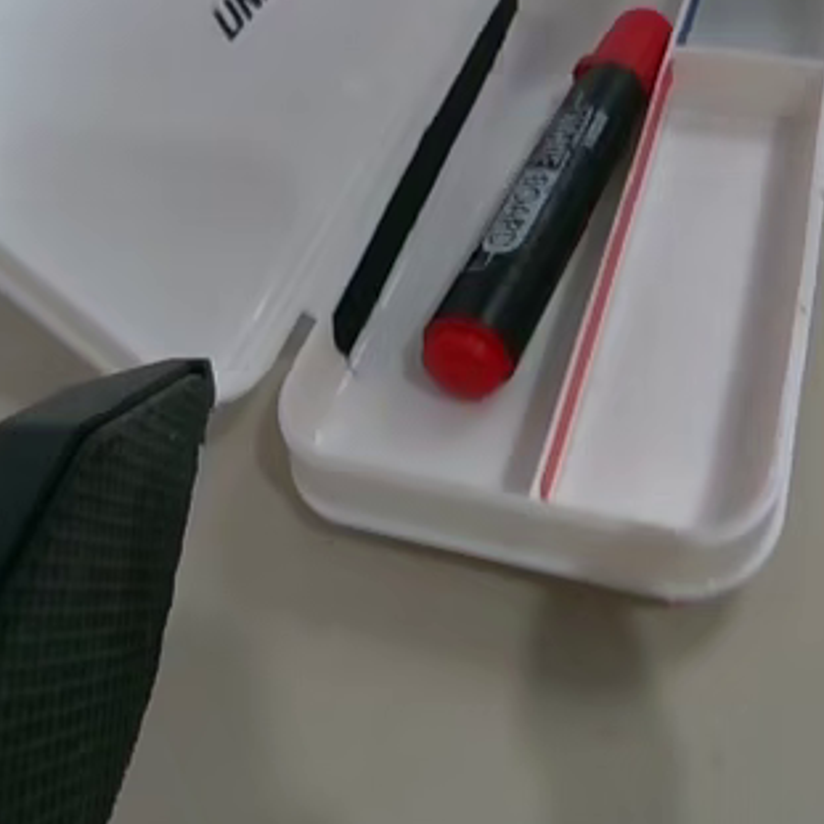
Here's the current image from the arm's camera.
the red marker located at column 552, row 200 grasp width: 1.8 centimeters
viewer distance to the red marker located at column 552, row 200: 21.6 centimeters
